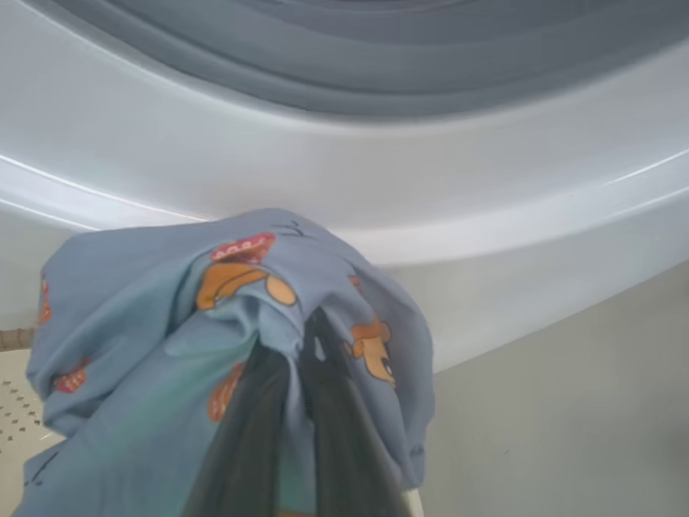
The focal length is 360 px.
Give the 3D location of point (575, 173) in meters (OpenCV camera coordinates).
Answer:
(0.112, -0.041, 0.184)

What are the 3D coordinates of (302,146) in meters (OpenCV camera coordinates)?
(-0.018, -0.047, 0.148)

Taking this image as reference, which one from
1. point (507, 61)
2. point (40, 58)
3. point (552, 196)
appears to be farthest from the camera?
point (552, 196)

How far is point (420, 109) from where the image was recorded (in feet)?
0.477

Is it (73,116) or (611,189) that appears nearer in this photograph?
(73,116)

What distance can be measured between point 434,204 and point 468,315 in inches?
5.17

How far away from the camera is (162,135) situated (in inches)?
5.12

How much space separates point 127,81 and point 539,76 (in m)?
0.152

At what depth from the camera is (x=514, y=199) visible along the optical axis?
191mm

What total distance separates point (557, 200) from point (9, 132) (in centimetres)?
23.9

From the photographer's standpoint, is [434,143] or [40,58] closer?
[40,58]

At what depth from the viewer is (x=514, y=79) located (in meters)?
0.143

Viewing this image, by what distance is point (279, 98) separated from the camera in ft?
0.426

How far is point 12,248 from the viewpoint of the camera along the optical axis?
139 millimetres

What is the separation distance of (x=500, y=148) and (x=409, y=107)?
0.053m

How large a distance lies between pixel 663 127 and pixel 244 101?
0.608ft

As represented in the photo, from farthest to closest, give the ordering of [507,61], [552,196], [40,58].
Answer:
[552,196]
[507,61]
[40,58]

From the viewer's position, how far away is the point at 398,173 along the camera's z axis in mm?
172

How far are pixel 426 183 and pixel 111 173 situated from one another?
0.142 metres

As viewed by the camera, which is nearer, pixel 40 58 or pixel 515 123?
pixel 40 58

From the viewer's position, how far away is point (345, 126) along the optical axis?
0.145m

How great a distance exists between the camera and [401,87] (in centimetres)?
13.7

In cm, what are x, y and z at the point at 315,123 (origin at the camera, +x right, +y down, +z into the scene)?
(-1.1, -5.3, 14.1)
